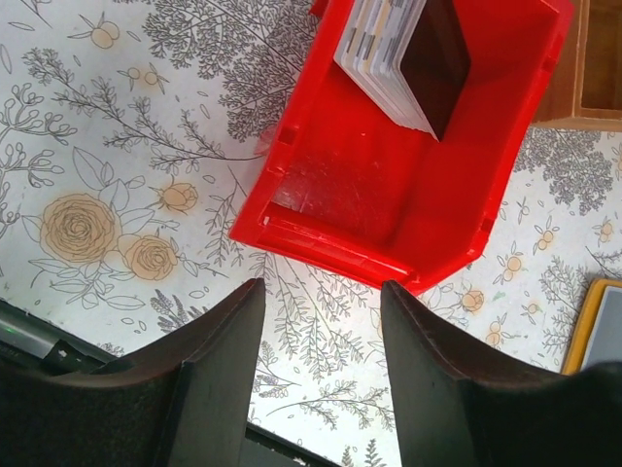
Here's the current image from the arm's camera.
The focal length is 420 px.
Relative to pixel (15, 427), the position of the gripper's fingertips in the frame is higher.
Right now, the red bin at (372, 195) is 139 mm from the gripper tips.
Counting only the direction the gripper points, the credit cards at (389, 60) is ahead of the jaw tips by 120 mm.
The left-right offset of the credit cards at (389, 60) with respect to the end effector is 32 mm to the right.
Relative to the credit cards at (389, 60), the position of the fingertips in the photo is lower.
